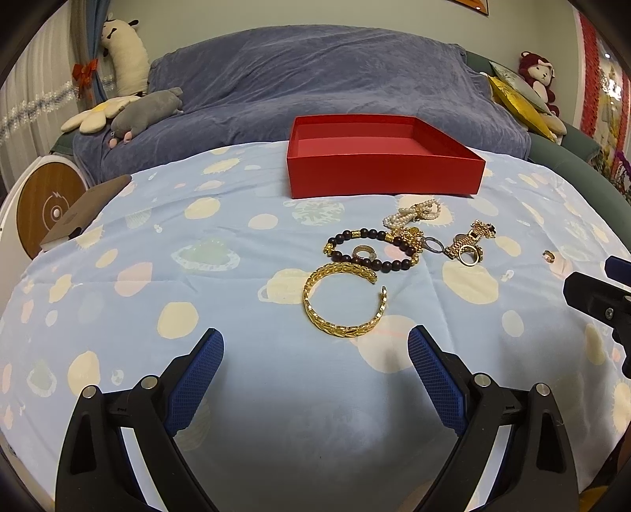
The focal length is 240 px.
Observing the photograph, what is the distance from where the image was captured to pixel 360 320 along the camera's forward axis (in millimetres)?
154

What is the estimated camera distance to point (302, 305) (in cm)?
16.4

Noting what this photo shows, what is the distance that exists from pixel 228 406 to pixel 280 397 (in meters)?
0.03

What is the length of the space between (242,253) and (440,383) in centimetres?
17.8

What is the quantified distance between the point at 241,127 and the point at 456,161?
2.564ft

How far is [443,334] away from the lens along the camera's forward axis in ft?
0.46

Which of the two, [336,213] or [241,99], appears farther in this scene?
[241,99]

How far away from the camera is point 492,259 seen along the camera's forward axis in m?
0.19

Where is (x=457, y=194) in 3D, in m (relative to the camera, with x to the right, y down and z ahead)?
(0.184, -0.092, 0.274)

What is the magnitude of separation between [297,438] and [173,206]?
0.30m

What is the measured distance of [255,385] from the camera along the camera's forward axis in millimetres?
125

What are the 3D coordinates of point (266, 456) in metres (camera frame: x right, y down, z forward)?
(-0.026, 0.099, 0.095)

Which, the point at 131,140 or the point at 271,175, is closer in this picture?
the point at 271,175

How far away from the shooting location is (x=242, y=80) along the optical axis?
95.7cm

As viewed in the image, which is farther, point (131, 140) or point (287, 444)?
point (131, 140)

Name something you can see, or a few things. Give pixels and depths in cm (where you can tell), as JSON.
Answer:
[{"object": "pearl strand", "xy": [414, 211]}, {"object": "light blue spotted cloth", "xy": [197, 276], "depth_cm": 18.7}, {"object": "empty red box", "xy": [385, 158], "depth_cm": 23.3}, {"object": "small gold earring", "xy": [549, 256]}, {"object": "dark bead bracelet", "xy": [373, 248]}, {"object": "gold cuff bracelet", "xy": [342, 298]}]

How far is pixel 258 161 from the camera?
1.175 feet

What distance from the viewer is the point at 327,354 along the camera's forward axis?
0.456 ft
